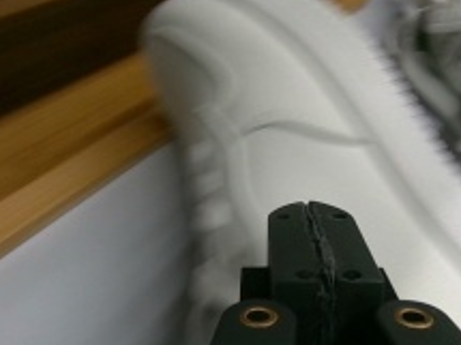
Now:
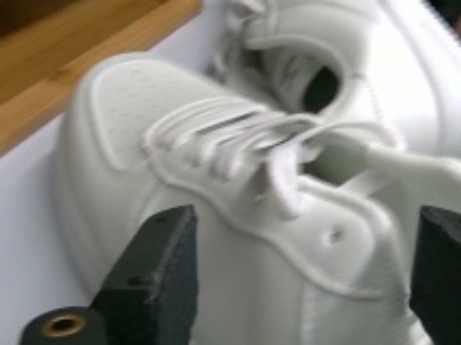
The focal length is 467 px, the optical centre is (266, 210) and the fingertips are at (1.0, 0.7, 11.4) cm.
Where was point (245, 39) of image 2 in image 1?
[425, 24]
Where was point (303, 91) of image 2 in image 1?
out of view
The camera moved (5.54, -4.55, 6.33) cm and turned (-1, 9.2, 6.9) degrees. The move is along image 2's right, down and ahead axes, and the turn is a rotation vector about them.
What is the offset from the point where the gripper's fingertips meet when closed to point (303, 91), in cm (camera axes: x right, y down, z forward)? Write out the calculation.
Same point in image 1: out of view, so can't triangulate
Estimated depth: about 26.8 cm
Right of the camera = (x - centre x) * depth / focal length = (303 - 266) * 26.8 / 467 = 2.1 cm
Down from the camera = (y - centre y) * depth / focal length = (91 - 210) * 26.8 / 467 = -6.8 cm
Offset = (right, down, depth) - fingertips = (2.1, -6.8, 26.8) - (1.0, 0.7, 11.4) = (1.1, -7.5, 15.4) cm
Between the fingers? no
